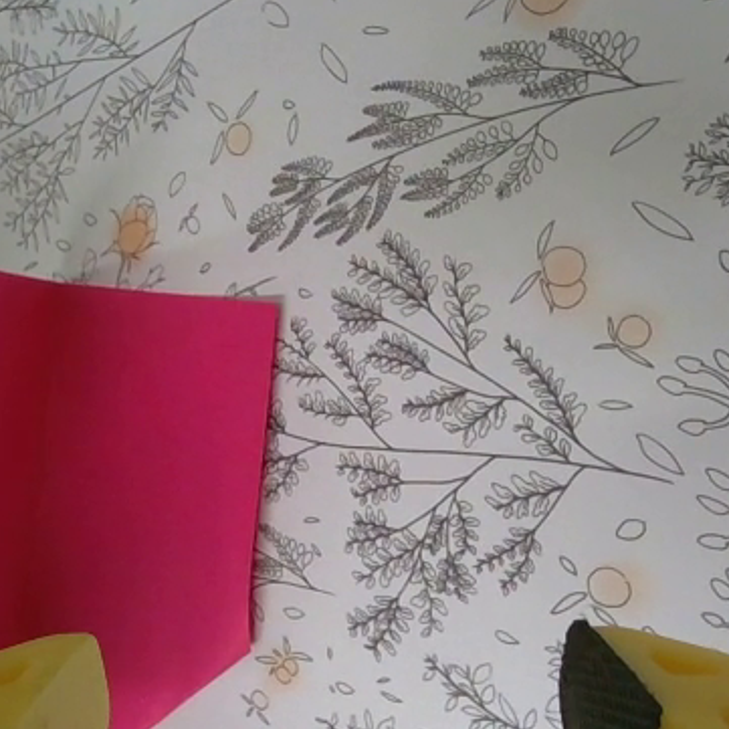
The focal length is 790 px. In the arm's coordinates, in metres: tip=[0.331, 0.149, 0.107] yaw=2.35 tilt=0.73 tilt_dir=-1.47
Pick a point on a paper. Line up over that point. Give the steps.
Paper: pixel (71, 467)
Spot straight below the gripper: (585, 522)
Gap right in the image: about -0.153 m
Gap up in the image: about 0.004 m
Image right, in the arm's axes = (cos(yaw), sin(yaw)) = (cos(2.35), sin(2.35)) = (-0.703, 0.711)
Image up, in the arm's axes = (-sin(yaw), cos(yaw)) = (-0.711, -0.703)
Move = gap right * image right + gap up * image up = -0.153 * (-0.703, 0.711) + 0.004 * (-0.711, -0.703) = (0.105, -0.112) m
Goal = tip + move = (0.331, 0.149) + (0.105, -0.112) = (0.436, 0.037) m
Length of the move = sqrt(0.105^2 + (-0.112)^2) = 0.154 m
Lined up already (within 0.02 m)? 0.154 >= 0.02, so no
